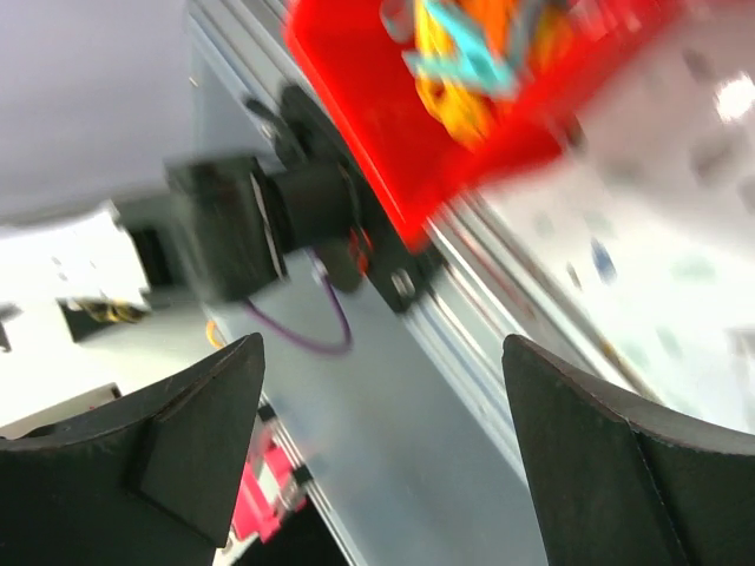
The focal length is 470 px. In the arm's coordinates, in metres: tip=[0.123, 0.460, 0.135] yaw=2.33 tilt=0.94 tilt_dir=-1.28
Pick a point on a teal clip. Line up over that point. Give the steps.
Teal clip: at (480, 71)
Where the gripper would land: (588, 248)
Error right in the image ≈ -0.035 m
Error up in the image ≈ 0.076 m
Image right, in the arm's axes = (cos(yaw), sin(yaw)) = (cos(2.33), sin(2.33)) = (-0.688, 0.725)
Image up, in the arm's axes = (-sin(yaw), cos(yaw)) = (-0.725, -0.688)
Move = error right × image right + error up × image up = -0.035 × (-0.688, 0.725) + 0.076 × (-0.725, -0.688) = (-0.031, -0.078) m
Goal = tip + move = (0.123, 0.460) + (-0.031, -0.078) = (0.092, 0.382) m
Distance to move = √((-0.031)² + (-0.078)²) = 0.084 m
Already lined up (within 0.02 m)? 0.084 ≥ 0.02, so no
